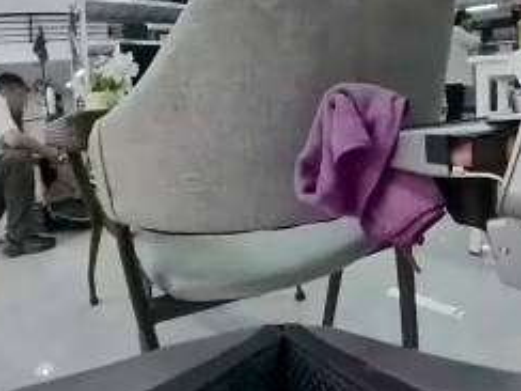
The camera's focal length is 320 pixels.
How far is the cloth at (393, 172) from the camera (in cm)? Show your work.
True size ~ 10.7 cm
Edge pixels: (313, 126), (444, 202)
Apparent size = sqrt((444 - 313)**2 + (202 - 126)**2) = 151 px
Distance from the camera = focal length * true size / apparent size = 320 * 10.7 / 151 = 22.7 cm
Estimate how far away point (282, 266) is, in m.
0.43
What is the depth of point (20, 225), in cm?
148.4
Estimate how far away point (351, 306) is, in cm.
104.6
